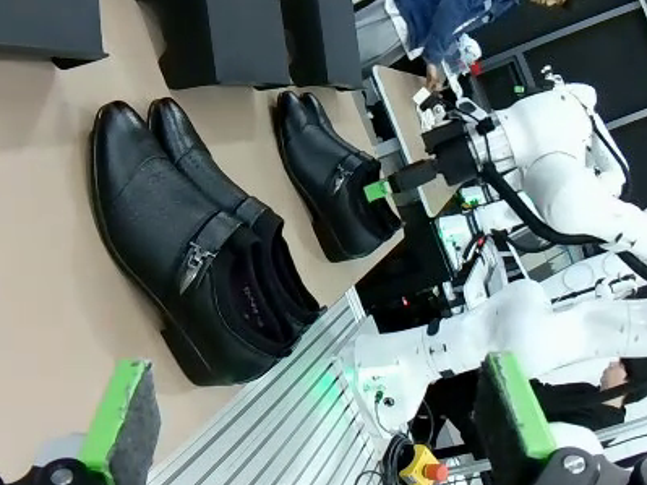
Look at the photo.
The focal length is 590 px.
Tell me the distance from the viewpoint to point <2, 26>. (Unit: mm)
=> 343 millimetres.
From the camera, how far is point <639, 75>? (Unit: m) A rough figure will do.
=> 4.27 metres.
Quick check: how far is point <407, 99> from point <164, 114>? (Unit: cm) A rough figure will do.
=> 196 centimetres.
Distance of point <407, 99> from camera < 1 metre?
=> No.
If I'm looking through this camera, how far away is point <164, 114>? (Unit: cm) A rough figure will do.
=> 55 centimetres.
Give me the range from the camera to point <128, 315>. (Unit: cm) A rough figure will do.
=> 47 centimetres.
